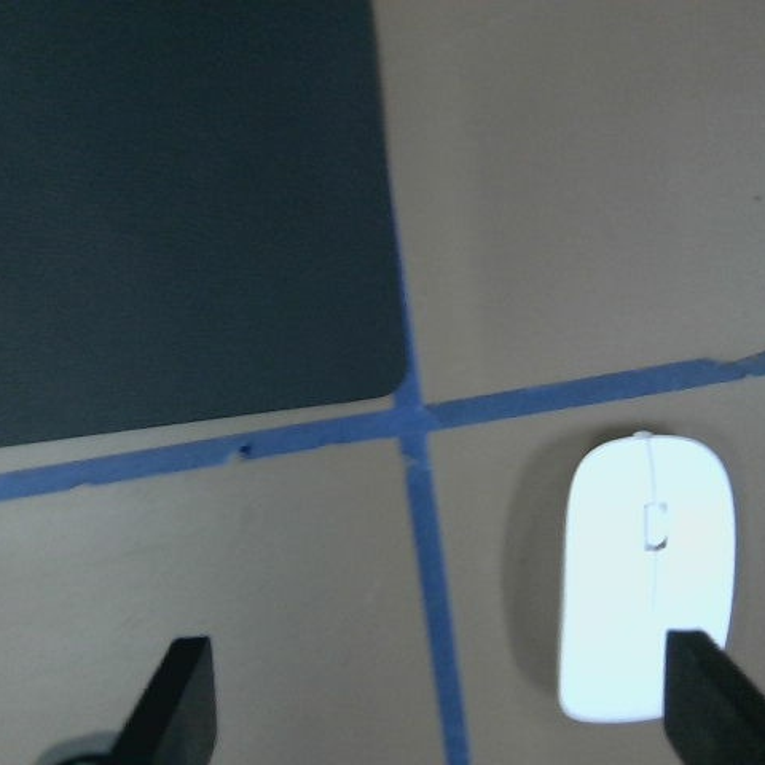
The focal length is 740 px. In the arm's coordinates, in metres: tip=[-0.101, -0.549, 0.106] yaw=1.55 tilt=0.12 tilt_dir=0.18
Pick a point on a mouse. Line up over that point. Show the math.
Mouse: pixel (651, 533)
Going straight down, the gripper lands at: (406, 480)
Gap right in the image ≈ 0.080 m
Gap up in the image ≈ -0.014 m
Image right, in the arm's axes = (cos(yaw), sin(yaw)) = (cos(1.55), sin(1.55)) = (0.021, 1.000)
Image up, in the arm's axes = (-sin(yaw), cos(yaw)) = (-1.000, 0.021)
Move = gap right * image right + gap up * image up = 0.080 * (0.021, 1.000) + (-0.014) * (-1.000, 0.021) = (0.016, 0.080) m
Target = tip + move = (-0.101, -0.549) + (0.016, 0.080) = (-0.085, -0.469) m
Length of the move = sqrt(0.016^2 + 0.080^2) = 0.082 m
Already lined up (within 0.02 m)? 0.082 >= 0.02, so no
